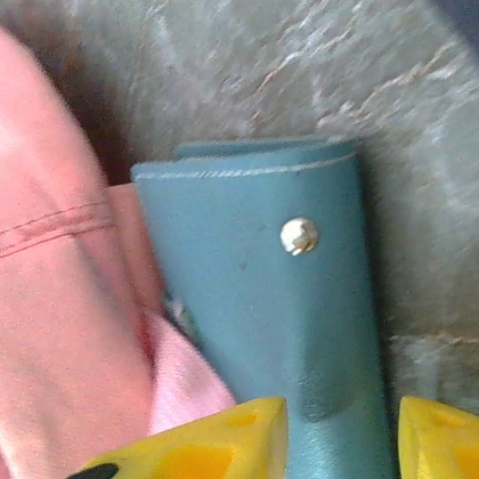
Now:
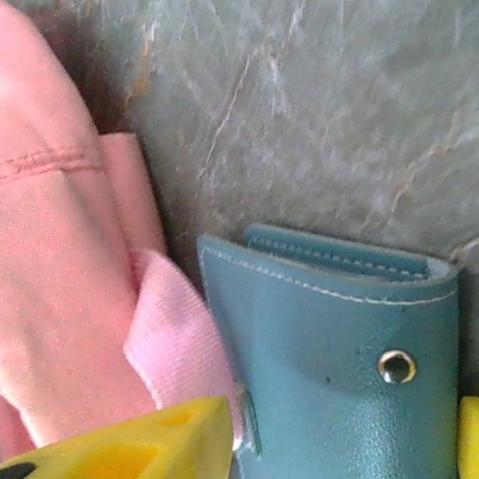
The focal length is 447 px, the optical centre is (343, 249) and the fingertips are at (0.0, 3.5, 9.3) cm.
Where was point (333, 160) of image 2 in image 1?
[210, 98]
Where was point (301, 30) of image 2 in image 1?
out of view
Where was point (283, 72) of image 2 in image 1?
[168, 26]
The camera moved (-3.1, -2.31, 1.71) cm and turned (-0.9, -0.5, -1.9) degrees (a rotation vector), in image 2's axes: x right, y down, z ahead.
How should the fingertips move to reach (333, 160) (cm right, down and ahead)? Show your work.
Match in image 1: (210, 98)
Lens distortion: small
Corrected for the turn = (210, 98) rotated by (0.9, 0.5, 1.9) degrees = (219, 86)
Shift in x = 219 - 333 = -114 px
Pixels from centre = 219 - 343 = -124 px
Depth = (focal length * move right - pixels from centre * move ahead) / shift = (447 * (-3.1) - (-124) * 1.71) / (-114) = (-1385.7 - (-212.04)) / (-114) = -1173.66 / (-114) = 10.3 cm
Right of the camera = (x - centre x) * depth / focal length = (333 - 343) * 10.3 / 447 = -0.2 cm
Down from the camera = (y - centre y) * depth / focal length = (160 - 249) * 10.3 / 447 = -2.1 cm
From the fingertips = (right, down, depth) - fingertips = (-0.2, -2.1, 10.3) - (0.0, 3.5, 9.3) = (-0.2, -5.6, 1.0) cm
Would the fingertips close on that exact spot? no
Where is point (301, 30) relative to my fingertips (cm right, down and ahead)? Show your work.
Match in image 1: out of view, so can't triangulate
Estimated depth: about 9.7 cm
Right of the camera = (x - centre x) * depth / focal length = (301 - 343) * 9.7 / 447 = -0.9 cm
Down from the camera = (y - centre y) * depth / focal length = (30 - 249) * 9.7 / 447 = -4.8 cm
From the fingertips = (right, down, depth) - fingertips = (-0.9, -4.8, 9.7) - (0.0, 3.5, 9.3) = (-0.9, -8.3, 0.4) cm
Would the fingertips close on that exact spot? no
